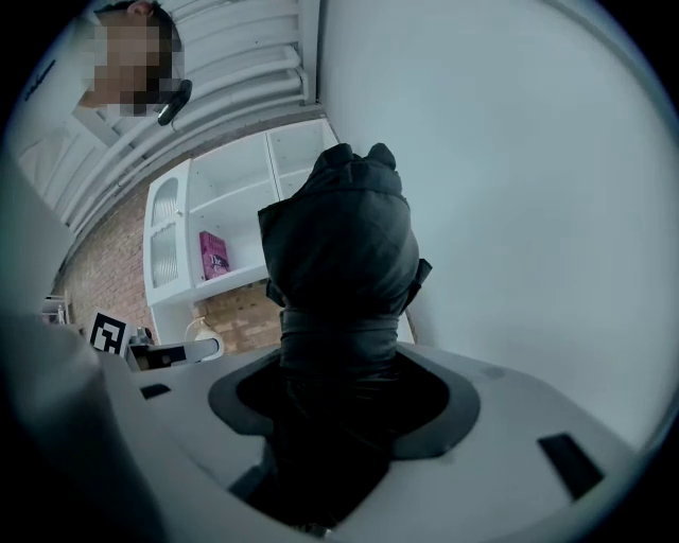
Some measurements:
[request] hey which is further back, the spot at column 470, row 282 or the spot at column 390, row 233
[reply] spot at column 470, row 282
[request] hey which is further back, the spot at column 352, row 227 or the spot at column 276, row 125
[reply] spot at column 276, row 125
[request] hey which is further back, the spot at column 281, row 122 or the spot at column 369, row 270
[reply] spot at column 281, row 122
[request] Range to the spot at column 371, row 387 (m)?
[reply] 0.069
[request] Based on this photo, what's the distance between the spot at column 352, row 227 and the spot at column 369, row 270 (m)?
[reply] 0.021
